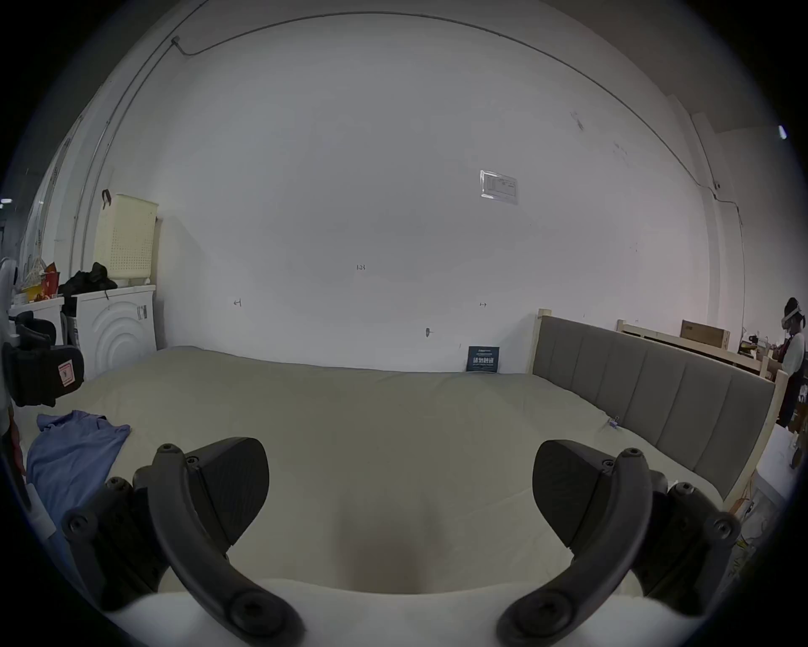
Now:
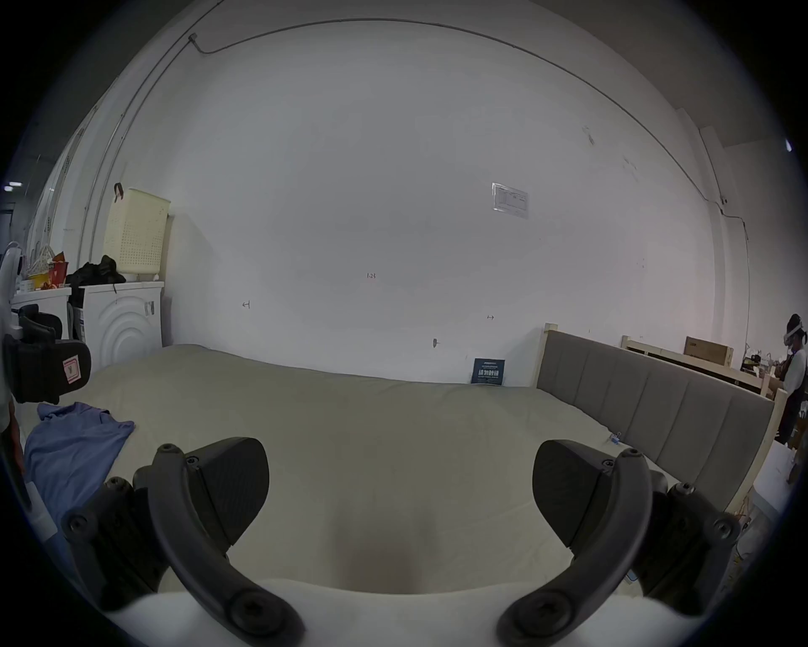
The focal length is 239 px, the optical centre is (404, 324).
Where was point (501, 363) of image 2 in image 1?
[496, 350]
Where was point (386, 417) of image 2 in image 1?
[380, 408]
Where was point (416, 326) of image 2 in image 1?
[408, 316]
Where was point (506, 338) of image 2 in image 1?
[499, 324]
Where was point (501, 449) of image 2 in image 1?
[498, 436]
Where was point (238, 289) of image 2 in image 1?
[229, 288]
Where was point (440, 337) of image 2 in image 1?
[432, 327]
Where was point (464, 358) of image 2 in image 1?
[458, 346]
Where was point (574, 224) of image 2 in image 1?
[564, 209]
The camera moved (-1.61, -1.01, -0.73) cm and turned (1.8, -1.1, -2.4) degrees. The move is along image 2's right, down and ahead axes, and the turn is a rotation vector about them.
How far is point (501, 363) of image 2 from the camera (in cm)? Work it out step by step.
Match in image 1: (496, 350)
Lens distortion: small
With the camera's turn undone = (496, 350) rotated by (-1.8, 1.1, 2.4) degrees = (500, 362)
Parallax in x = 500 - 501 = -1 px, too small to triangulate
Depth: about 118.9 cm
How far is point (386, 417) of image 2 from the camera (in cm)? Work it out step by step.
Match in image 1: (380, 408)
Lens distortion: small
With the camera's turn undone = (380, 408) rotated by (-1.8, 1.1, 2.4) degrees = (381, 415)
Parallax in x = 381 - 386 = -5 px, too small to triangulate
Depth: about 71.8 cm
